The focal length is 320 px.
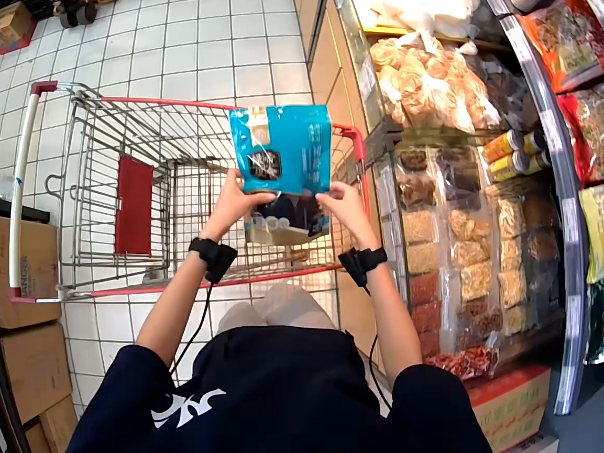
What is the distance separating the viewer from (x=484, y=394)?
28.53 inches

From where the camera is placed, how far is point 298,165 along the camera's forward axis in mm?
582

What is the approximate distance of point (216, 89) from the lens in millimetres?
1593

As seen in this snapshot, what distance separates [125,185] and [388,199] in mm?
680

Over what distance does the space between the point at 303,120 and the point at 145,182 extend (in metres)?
0.533

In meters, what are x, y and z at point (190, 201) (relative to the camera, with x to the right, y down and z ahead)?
(-0.379, -0.084, 1.051)

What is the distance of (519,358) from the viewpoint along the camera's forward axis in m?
0.765

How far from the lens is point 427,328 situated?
2.516 ft

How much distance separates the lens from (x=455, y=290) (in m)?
0.806

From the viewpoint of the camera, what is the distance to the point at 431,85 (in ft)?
2.405

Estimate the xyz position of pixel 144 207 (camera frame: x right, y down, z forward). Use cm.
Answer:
(-44.8, -5.0, 84.4)

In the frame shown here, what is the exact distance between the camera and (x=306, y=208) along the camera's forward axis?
2.171ft

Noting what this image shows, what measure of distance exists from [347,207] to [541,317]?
84.7 cm

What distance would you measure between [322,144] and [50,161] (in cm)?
174.0

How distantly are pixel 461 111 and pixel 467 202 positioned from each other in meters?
0.246

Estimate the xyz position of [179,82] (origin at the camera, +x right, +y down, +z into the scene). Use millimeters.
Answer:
(-678, -812, 1594)

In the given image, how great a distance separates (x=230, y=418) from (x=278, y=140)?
1.485 feet

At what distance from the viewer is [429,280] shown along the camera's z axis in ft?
2.553
